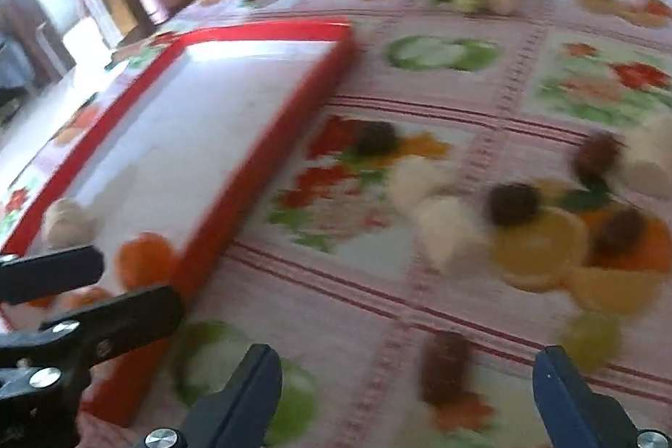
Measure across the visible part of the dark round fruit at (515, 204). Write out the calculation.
Actual size ≈ 2.4 cm
Edges: (487, 204), (540, 204)
Size in the image = 540 − 487 = 53 px
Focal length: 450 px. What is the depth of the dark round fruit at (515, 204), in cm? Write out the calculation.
Distance from the camera = focal length × actual size ÷ size in the image = 450 × 2.4 ÷ 53 = 20.4 cm
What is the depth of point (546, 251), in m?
0.191
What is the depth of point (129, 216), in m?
0.259
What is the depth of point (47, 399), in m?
0.071
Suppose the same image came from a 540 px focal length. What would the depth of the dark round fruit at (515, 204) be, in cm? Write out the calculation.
Distance from the camera = focal length × actual size ÷ size in the image = 540 × 2.4 ÷ 53 = 24.5 cm
